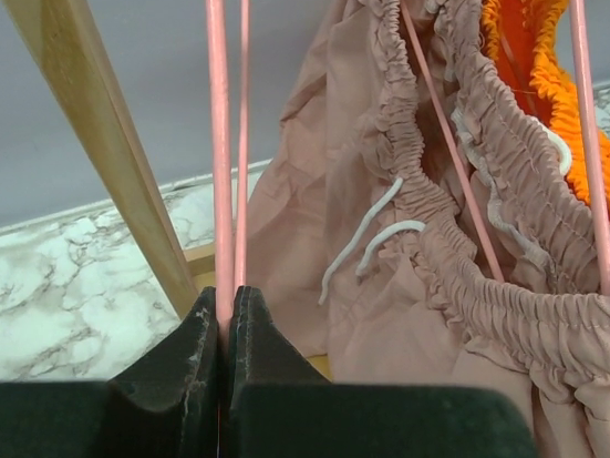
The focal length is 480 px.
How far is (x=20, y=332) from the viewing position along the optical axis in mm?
558

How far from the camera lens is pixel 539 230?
20.6 cm

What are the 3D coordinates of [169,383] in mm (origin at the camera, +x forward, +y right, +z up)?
(75, -22, -25)

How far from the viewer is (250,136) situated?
639 millimetres

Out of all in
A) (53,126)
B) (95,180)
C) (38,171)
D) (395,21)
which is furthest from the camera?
(95,180)

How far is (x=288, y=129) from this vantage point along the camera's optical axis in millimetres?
547

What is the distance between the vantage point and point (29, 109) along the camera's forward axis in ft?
1.588

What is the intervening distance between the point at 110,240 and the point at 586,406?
0.580 metres

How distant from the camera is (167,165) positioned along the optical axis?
642 millimetres

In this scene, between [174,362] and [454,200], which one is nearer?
[174,362]

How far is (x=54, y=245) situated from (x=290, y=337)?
341mm

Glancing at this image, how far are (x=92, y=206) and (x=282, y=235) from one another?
0.926 feet

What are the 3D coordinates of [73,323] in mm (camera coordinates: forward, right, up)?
(567, -288, -117)

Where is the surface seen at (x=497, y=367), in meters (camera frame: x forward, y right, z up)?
(0.205, 0.079, -0.057)

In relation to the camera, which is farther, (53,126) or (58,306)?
(58,306)

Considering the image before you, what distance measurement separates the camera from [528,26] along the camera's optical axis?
0.842ft

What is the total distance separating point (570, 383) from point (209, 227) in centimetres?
52.2

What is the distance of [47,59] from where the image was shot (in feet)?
0.453

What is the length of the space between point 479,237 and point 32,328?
21.29 inches

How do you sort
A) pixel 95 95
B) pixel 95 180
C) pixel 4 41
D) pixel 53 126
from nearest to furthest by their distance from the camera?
pixel 95 95, pixel 4 41, pixel 53 126, pixel 95 180

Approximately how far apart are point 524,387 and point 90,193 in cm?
59.3

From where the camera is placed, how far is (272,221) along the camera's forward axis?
0.567 metres

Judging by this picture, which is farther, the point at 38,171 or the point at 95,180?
the point at 95,180
